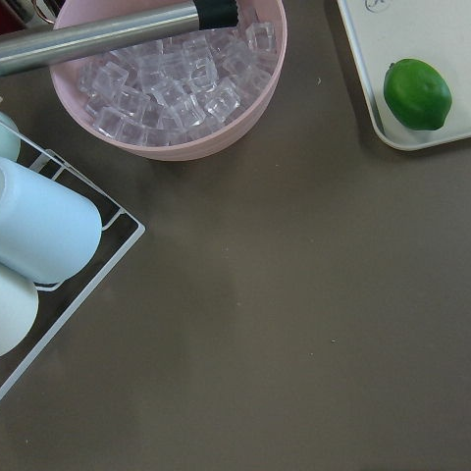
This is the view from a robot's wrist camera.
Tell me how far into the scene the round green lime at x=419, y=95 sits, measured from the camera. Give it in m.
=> 0.39 m.
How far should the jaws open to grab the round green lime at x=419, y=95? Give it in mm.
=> 63 mm.
